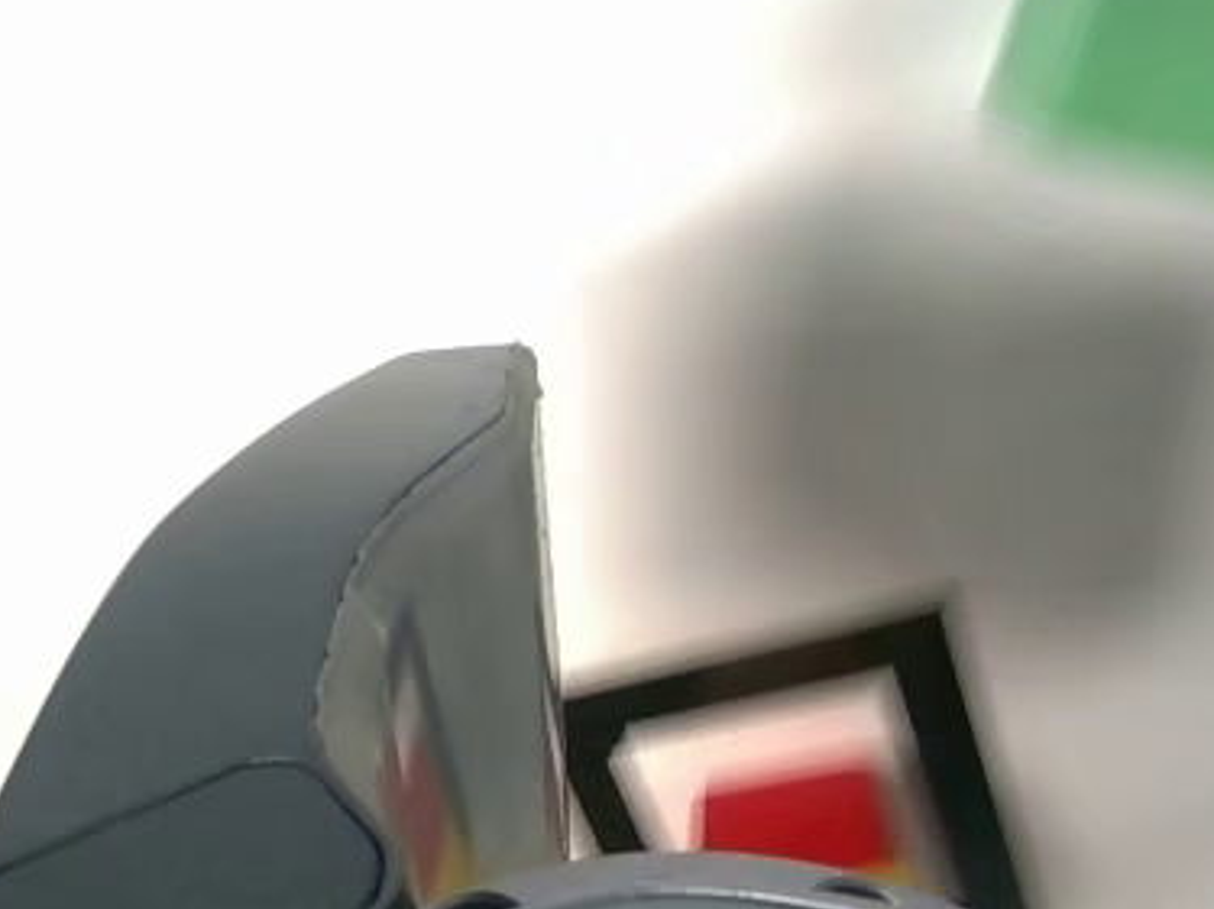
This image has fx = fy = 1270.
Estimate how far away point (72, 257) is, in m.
0.251
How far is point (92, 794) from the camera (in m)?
0.074
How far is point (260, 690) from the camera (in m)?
0.079
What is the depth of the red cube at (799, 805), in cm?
28.1
